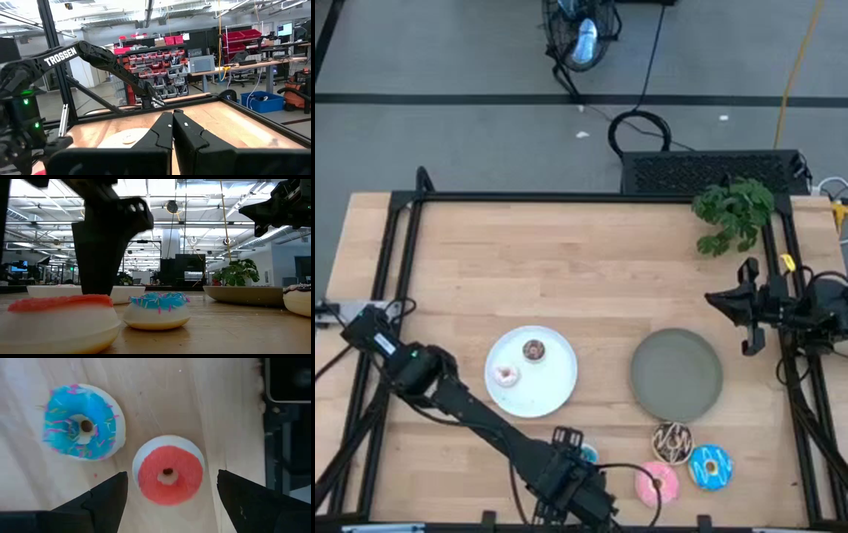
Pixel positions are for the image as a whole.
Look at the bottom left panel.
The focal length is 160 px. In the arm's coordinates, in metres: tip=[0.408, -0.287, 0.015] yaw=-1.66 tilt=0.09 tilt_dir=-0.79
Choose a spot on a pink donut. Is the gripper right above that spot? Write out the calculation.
Pink donut: pixel (169, 476)
Where the gripper would land: (171, 474)
Gap right in the picture ≈ -0.002 m
Gap up in the picture ≈ -0.001 m
Picture right, in the arm's axes = (cos(yaw), sin(yaw)) = (cos(-1.66), sin(-1.66)) = (-0.089, -0.996)
Picture up, in the arm's axes = (-sin(yaw), cos(yaw)) = (0.996, -0.089)
Move = gap right × picture right + gap up × picture up = -0.002 × (-0.089, -0.996) + (-0.001) × (0.996, -0.089) = (-0.001, 0.002) m
New position = tip + move = (0.408, -0.287) + (-0.001, 0.002) = (0.407, -0.285) m
Distance to move = √((-0.001)² + 0.002²) = 0.002 m
Lined up (within 0.02 m)? 0.002 < 0.02, so yes
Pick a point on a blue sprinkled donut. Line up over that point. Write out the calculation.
Blue sprinkled donut: pixel (83, 421)
Where the gripper would land: (171, 474)
Gap right in the picture ≈ -0.057 m
Gap up in the picture ≈ 0.037 m
Picture right, in the arm's axes = (cos(yaw), sin(yaw)) = (cos(-1.66), sin(-1.66)) = (-0.089, -0.996)
Picture up, in the arm's axes = (-sin(yaw), cos(yaw)) = (0.996, -0.089)
Move = gap right × picture right + gap up × picture up = -0.057 × (-0.089, -0.996) + 0.037 × (0.996, -0.089) = (0.042, 0.053) m
New position = tip + move = (0.408, -0.287) + (0.042, 0.053) = (0.450, -0.234) m
Distance to move = √(0.042² + 0.053²) = 0.068 m
Lined up before the move (within 0.02 m)? 0.068 ≥ 0.02, so no
